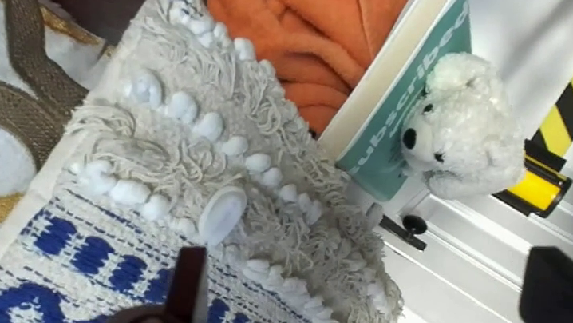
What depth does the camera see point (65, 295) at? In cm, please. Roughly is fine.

27 cm

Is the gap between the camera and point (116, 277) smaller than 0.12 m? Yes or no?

no

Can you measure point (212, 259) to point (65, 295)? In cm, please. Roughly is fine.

8 cm

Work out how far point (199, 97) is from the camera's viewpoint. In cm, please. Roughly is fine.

29 cm

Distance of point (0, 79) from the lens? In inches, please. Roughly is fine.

11 in

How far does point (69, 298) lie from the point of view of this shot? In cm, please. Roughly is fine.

27 cm

